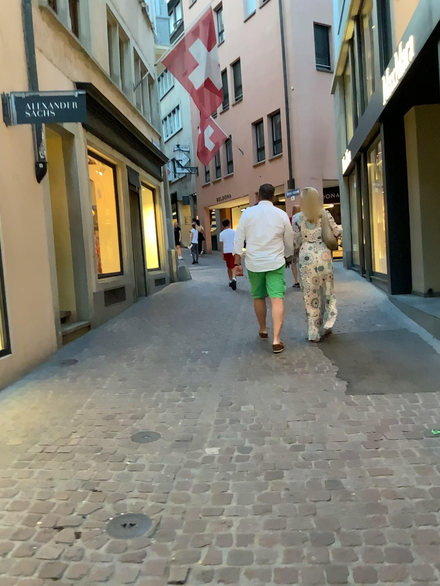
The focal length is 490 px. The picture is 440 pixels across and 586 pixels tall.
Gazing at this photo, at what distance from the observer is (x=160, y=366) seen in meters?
4.91

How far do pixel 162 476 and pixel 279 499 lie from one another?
0.69 m

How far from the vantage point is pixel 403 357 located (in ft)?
14.6

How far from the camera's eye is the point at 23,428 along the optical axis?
3.49 meters

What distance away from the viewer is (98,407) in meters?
3.82

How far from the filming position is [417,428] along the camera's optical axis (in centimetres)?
297

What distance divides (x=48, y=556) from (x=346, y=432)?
1.81 metres

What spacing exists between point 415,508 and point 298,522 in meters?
0.52

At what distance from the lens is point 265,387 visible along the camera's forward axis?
4062 mm

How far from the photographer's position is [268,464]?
8.90 feet

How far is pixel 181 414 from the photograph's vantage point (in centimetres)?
358

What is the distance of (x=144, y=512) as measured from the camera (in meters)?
2.35

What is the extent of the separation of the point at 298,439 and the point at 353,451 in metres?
0.36

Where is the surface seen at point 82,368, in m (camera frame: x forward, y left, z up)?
(4.98, 1.40, -0.84)

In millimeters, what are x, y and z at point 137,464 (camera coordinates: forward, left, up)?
(2830, 474, -1037)

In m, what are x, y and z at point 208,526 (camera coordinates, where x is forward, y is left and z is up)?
(2.20, 0.05, -1.09)
